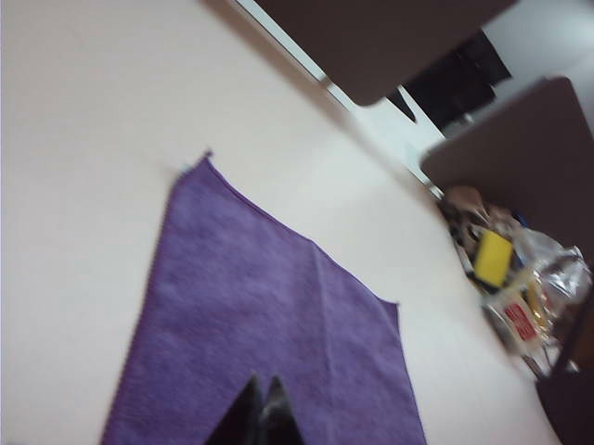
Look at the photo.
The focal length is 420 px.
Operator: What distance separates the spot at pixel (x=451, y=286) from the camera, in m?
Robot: approximately 0.733 m
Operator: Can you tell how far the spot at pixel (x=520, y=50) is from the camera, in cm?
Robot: approximately 350.8 cm
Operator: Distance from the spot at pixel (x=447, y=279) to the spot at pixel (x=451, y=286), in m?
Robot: approximately 0.013 m
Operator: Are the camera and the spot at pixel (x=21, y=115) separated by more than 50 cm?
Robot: no
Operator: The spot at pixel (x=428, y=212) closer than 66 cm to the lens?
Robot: no
